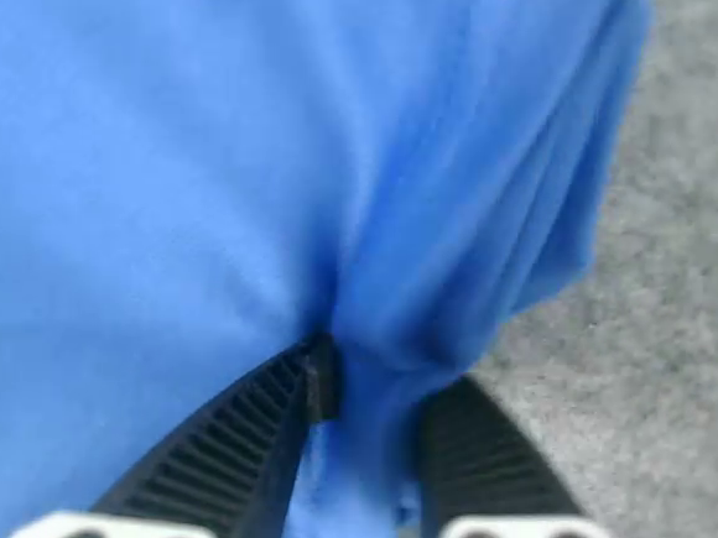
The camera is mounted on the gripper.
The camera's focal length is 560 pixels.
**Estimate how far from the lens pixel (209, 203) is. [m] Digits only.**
0.130

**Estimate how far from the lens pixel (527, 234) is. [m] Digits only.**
0.110

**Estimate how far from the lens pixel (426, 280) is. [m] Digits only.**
0.112

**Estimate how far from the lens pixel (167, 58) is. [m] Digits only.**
0.122

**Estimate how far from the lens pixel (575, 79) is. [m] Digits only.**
0.101

